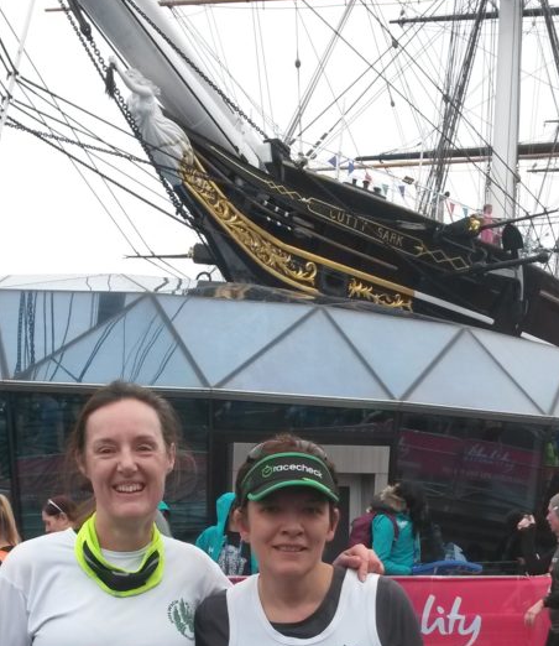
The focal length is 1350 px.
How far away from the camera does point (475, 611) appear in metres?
7.23

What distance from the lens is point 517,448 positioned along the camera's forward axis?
42.4 feet

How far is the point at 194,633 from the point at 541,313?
18.4 m

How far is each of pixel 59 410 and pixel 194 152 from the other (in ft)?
17.0

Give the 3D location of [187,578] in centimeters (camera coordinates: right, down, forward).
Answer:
(-17, 48, 252)

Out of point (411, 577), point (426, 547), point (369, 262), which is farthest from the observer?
point (369, 262)

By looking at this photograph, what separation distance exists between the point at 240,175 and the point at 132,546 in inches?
542

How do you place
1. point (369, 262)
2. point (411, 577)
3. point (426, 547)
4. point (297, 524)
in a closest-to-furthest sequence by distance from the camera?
1. point (297, 524)
2. point (411, 577)
3. point (426, 547)
4. point (369, 262)

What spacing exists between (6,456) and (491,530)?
15.0ft

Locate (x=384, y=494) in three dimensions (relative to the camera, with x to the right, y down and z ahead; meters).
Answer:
(0.61, 0.99, 7.86)

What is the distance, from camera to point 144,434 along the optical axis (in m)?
2.51

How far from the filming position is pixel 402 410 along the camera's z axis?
40.1ft

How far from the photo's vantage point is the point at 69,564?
2475 millimetres

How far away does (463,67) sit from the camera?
30998mm

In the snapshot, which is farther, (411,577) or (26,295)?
(26,295)

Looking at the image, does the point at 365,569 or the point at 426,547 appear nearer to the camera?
the point at 365,569

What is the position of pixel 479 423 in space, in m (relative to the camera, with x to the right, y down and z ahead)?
(1.87, 0.94, 12.68)

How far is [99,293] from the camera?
1303 centimetres

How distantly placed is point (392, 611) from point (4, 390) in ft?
31.2

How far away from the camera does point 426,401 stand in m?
12.4

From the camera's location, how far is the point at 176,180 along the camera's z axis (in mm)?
15844

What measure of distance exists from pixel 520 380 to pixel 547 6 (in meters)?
18.7

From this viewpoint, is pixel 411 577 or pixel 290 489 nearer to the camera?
pixel 290 489
